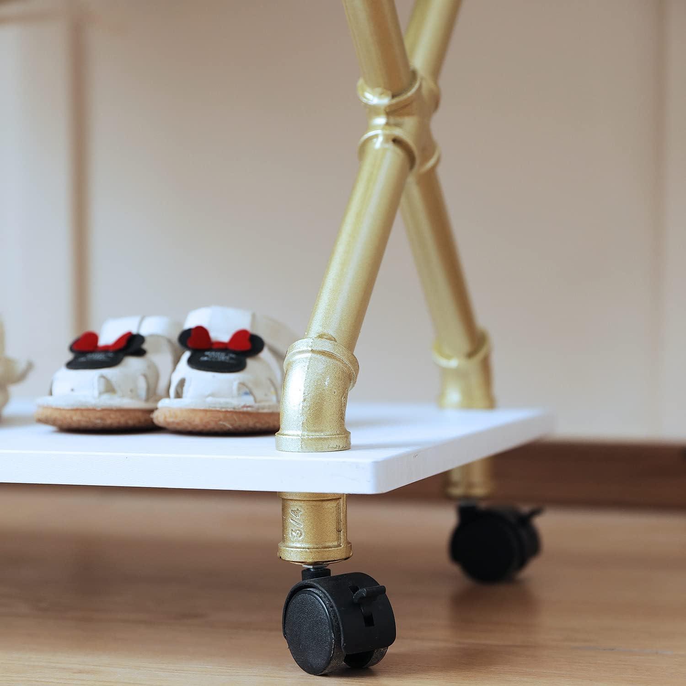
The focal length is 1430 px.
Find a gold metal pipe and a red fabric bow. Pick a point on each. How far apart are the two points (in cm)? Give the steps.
Gold metal pipe: at (342, 308), depth ≈ 75.7 cm
Red fabric bow: at (208, 344), depth ≈ 81.6 cm
Difference in the image plane ≈ 7.8 cm
Depth difference = 81.6 - 75.7 = 5.9 cm
Distance = sqrt(difference in the image plane^2 + depth difference^2) = sqrt(7.8^2 + 5.9^2) = 9.8 cm
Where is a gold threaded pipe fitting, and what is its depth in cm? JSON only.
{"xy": [314, 528], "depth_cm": 70.7}
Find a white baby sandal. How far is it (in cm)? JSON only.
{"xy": [114, 377], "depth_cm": 81.3}
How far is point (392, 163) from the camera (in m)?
0.83
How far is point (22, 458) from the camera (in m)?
0.71
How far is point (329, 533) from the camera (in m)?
0.71
